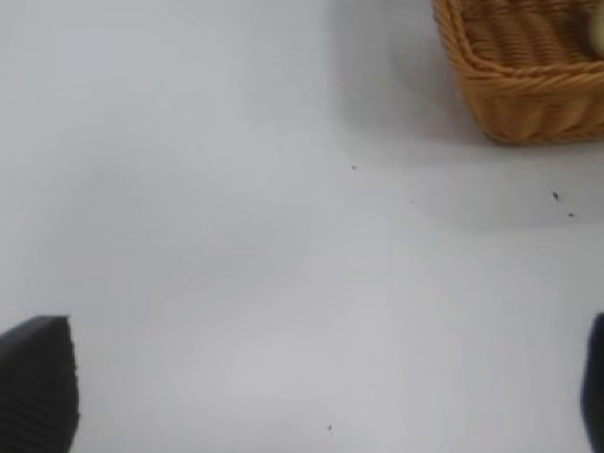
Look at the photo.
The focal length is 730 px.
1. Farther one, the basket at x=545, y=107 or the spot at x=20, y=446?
basket at x=545, y=107
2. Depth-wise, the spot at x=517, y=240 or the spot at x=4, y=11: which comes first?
spot at x=517, y=240
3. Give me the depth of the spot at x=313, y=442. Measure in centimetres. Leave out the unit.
33.8
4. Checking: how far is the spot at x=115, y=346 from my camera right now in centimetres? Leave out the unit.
37.4
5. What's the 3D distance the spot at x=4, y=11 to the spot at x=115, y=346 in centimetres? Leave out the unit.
31.2
